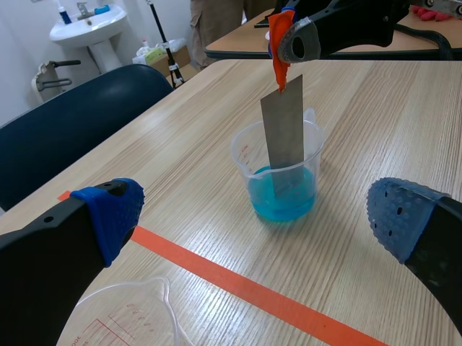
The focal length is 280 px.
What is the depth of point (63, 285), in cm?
7.5
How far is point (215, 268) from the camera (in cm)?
28.8
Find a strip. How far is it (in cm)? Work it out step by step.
Position in the image: (305, 318)
Endpoints: (252, 304), (261, 285)
Apparent size = √((261 − 252)² + (304 − 285)²) = 21 px
Actual size ≈ 1.9 cm
Distance from the camera = focal length × actual size / apparent size = 280 × 1.9 / 21 = 25.3 cm
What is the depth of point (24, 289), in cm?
6.4
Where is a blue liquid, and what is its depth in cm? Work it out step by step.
Position in the image: (296, 201)
Endpoints: (251, 202), (314, 190)
Apparent size = √((314 − 251)² + (202 − 190)²) = 64 px
Actual size ≈ 6.7 cm
Distance from the camera = focal length × actual size / apparent size = 280 × 6.7 / 64 = 29.3 cm
